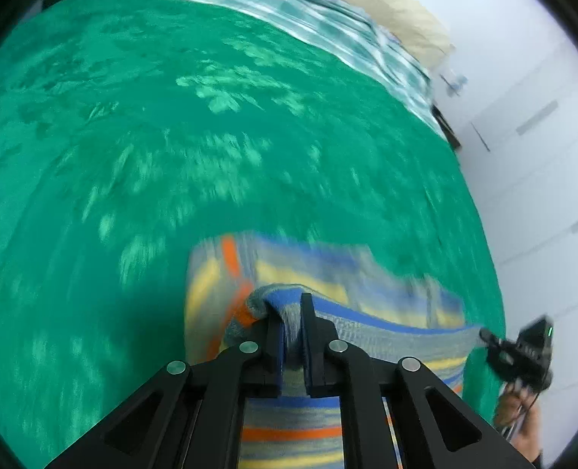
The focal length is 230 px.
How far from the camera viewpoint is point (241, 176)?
0.203m

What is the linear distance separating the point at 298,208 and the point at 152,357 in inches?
6.77

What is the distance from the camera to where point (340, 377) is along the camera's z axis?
0.211ft

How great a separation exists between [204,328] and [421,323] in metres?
0.234

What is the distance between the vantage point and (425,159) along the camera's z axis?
492 mm

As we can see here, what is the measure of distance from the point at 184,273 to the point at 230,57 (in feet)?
1.147

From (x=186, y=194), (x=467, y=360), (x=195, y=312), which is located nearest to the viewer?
(x=195, y=312)

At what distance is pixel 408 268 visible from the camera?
0.260 meters

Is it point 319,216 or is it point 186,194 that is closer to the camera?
point 186,194

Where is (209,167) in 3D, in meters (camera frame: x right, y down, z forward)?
(-0.069, -0.058, 0.190)

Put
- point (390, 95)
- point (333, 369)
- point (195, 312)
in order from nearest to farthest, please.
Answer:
point (333, 369)
point (195, 312)
point (390, 95)

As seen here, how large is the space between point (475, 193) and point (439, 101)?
0.744 metres

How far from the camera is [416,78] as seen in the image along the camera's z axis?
90.3 cm

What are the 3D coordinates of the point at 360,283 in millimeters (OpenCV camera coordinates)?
(66, 45, 207)

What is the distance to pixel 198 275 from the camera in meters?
0.146

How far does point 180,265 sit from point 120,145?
0.123m

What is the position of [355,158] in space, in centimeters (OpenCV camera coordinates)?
(9.3, -10.7, 30.8)

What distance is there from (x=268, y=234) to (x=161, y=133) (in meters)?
0.139

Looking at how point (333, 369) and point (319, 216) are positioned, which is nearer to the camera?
point (333, 369)

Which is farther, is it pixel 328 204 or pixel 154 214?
pixel 328 204

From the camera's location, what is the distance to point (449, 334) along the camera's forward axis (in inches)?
9.69

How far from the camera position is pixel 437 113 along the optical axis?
47.21 inches

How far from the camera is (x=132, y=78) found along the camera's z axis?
18.6 cm
